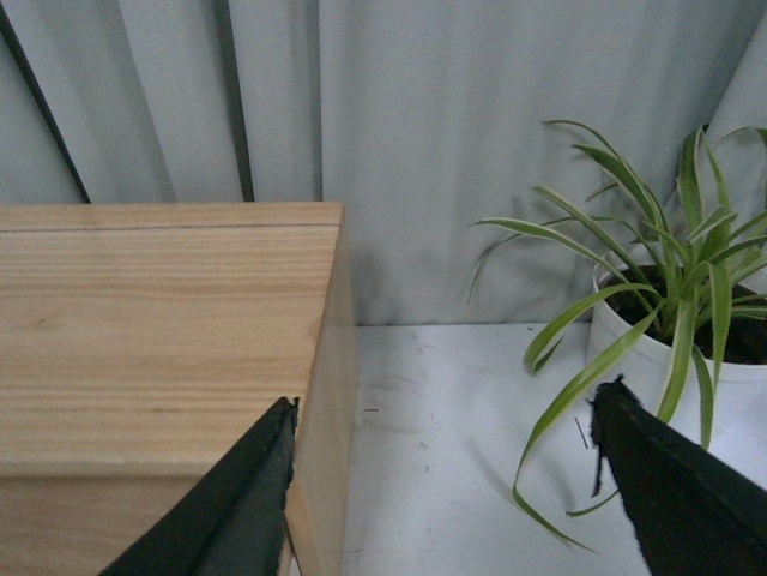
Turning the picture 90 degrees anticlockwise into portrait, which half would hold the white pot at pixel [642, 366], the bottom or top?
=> top
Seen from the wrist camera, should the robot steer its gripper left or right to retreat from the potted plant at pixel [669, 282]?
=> left
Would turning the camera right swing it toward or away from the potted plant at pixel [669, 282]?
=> toward
